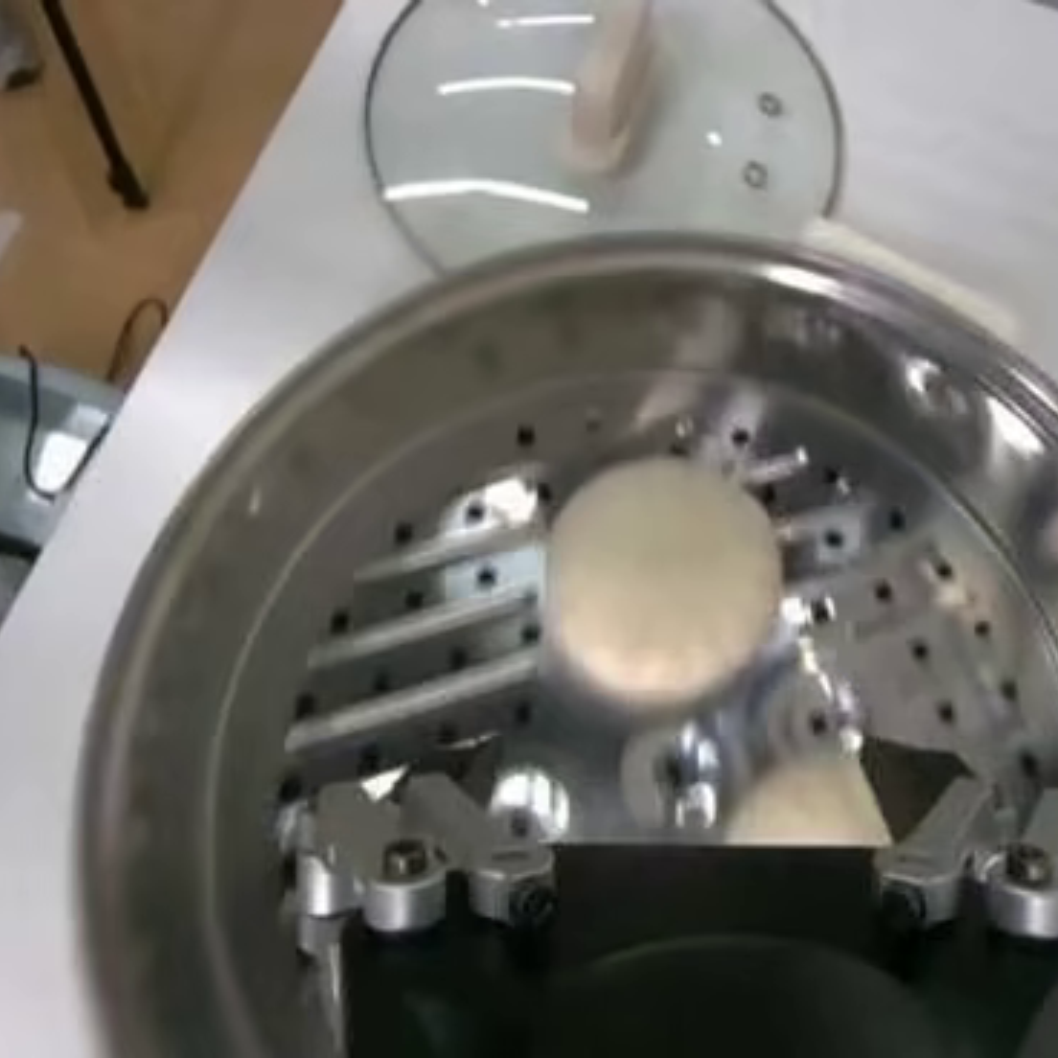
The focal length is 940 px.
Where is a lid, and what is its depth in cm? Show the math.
Pixel: (576, 119)
Opposite edges: (366, 133), (838, 133)
Span in the image = 838 - 366 = 472 px
Actual span ≈ 27.7 cm
Depth = focal length × actual span / span in the image = 940 × 27.7 / 472 = 55.2 cm
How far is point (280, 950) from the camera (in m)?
0.28
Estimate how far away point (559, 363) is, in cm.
33.0
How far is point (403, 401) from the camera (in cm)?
30.3
